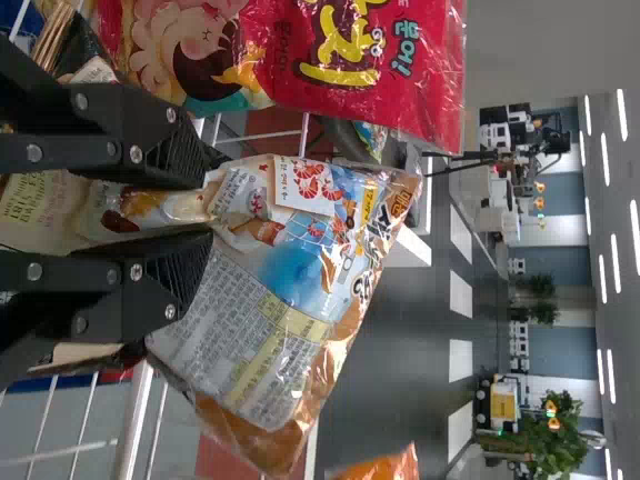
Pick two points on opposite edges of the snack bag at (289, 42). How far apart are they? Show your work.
Physical span: about 19.7 cm
Endpoints: (123, 37), (462, 49)
Span in pixels = sqrt((462 - 123)^2 + (49 - 37)^2) = 339 px
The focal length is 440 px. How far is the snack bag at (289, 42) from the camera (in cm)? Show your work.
Distance from the camera = focal length * physical span / span in pixels = 440 * 19.7 / 339 = 25.6 cm
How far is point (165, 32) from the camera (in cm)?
23.5
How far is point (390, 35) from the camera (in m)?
0.241
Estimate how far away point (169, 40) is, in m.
0.235
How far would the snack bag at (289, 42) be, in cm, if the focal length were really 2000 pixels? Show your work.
Distance from the camera = focal length * physical span / span in pixels = 2000 * 19.7 / 339 = 116.2 cm
